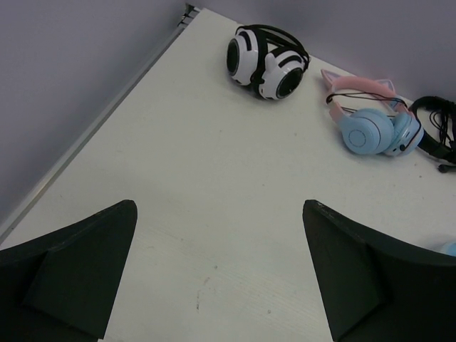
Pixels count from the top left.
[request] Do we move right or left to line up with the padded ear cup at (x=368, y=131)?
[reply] Hmm, right.
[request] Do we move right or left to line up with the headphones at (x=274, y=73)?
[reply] Hmm, right.
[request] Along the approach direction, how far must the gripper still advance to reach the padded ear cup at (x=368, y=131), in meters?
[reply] About 0.273 m.
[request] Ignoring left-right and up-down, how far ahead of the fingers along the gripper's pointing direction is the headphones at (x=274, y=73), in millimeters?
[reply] 354 mm.
